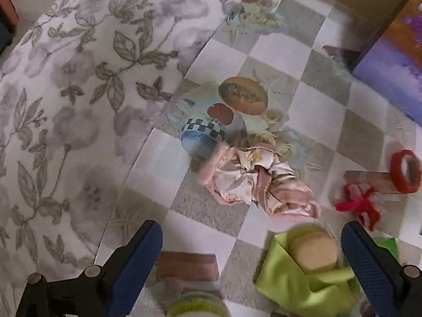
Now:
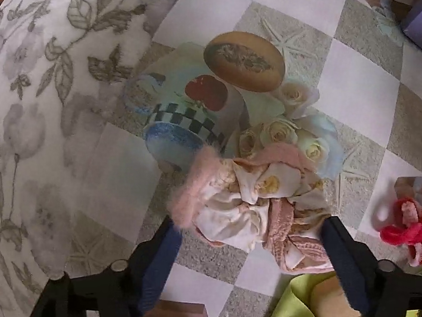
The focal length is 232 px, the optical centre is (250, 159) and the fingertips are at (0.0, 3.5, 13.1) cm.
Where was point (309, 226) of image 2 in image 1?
[282, 183]
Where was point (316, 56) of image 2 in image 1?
[288, 93]
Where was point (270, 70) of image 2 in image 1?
[259, 101]
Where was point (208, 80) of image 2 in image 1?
[221, 106]
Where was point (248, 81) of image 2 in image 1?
[245, 108]
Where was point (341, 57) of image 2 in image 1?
[304, 93]
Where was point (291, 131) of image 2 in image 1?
[272, 139]
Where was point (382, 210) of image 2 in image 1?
[336, 192]
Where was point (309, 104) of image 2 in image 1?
[283, 123]
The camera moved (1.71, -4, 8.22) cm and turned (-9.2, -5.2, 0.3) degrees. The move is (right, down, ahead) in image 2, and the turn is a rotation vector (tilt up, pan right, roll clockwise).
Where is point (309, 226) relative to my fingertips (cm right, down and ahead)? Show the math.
Same point in image 1: (282, 183)
Lens distortion: small
Corrected for the turn = (282, 183) rotated by (9.2, 5.2, -0.3) degrees = (304, 145)
Parallax in y = 145 - 226 = -81 px
Pixels from centre = 145 - 159 = -14 px
Depth = (focal length * move down - pixels from centre * move ahead) / parallax = (232 * (-4) - (-14) * 8.22) / (-81) = (-928 - (-115.08)) / (-81) = -812.92 / (-81) = 10.0 cm
Right of the camera: about 2.7 cm
Down from the camera: about 3.1 cm
Offset = (right, down, depth) - fingertips = (2.7, 3.1, 10.0) - (0.0, 3.5, 13.1) = (2.7, -0.4, -3.1) cm
Between the fingers? maybe
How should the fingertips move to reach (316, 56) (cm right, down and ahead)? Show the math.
Same point in image 1: (288, 93)
Lens distortion: too large to triangulate
Depth: about 14.5 cm
Right of the camera: about 4.5 cm
Down from the camera: about -7.1 cm
Offset = (right, down, depth) - fingertips = (4.5, -7.1, 14.5) - (0.0, 3.5, 13.1) = (4.5, -10.6, 1.4) cm
Between the fingers? no
